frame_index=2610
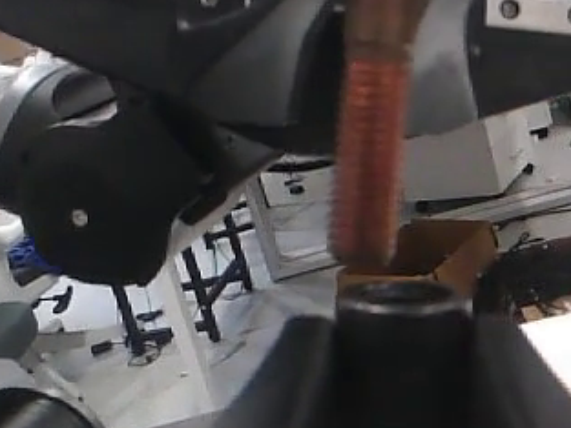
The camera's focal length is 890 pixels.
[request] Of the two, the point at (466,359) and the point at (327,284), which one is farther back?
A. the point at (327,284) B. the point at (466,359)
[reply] A. the point at (327,284)
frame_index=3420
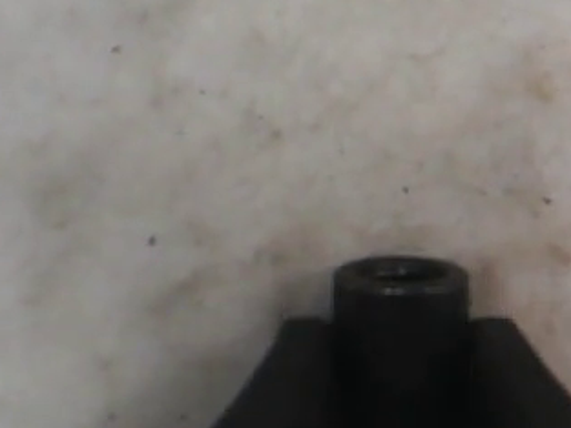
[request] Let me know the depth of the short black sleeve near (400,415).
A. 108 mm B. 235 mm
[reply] A. 108 mm
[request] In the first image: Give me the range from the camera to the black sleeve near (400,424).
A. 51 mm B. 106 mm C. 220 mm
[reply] B. 106 mm
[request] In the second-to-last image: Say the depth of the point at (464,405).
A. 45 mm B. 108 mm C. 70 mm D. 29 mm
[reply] B. 108 mm
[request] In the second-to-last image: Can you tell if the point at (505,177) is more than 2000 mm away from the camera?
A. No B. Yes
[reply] B. Yes
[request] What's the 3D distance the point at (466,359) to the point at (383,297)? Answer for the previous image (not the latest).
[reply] 12 mm.
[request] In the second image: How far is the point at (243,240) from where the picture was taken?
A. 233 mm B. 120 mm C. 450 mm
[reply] B. 120 mm
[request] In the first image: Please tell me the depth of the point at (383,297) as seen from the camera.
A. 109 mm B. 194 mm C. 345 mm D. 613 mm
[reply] A. 109 mm
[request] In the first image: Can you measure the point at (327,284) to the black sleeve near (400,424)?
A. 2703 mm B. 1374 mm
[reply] A. 2703 mm
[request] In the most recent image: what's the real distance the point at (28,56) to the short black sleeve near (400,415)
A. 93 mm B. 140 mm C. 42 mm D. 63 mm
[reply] D. 63 mm
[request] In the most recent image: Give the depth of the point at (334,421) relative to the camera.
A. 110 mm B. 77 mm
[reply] A. 110 mm
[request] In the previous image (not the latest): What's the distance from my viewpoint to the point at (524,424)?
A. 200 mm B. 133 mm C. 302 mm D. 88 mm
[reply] D. 88 mm
